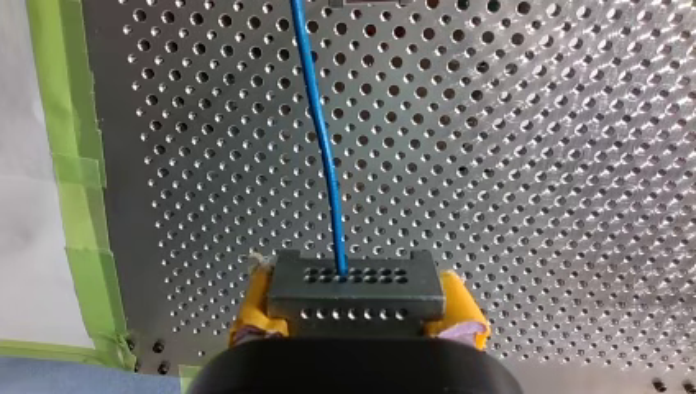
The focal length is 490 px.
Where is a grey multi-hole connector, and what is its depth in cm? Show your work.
Location: (378, 301)
Edge pixels: (268, 293), (442, 293)
Apparent size = 442 - 268 = 174 px
Physical size ~ 4.4 cm
Depth = focal length * physical size / apparent size = 490 * 4.4 / 174 = 12.4 cm
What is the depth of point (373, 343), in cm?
9.3
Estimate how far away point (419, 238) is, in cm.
42.1
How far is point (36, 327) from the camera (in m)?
0.503
